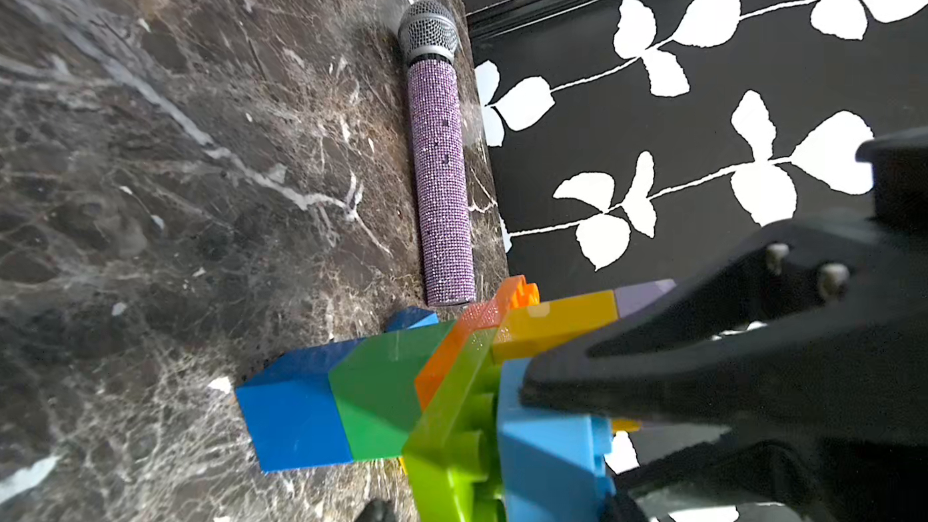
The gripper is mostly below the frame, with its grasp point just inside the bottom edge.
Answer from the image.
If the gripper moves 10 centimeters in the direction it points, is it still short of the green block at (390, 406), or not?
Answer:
No.
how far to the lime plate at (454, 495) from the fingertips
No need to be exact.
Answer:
1 centimeter.
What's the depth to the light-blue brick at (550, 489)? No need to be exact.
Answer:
9 centimeters.
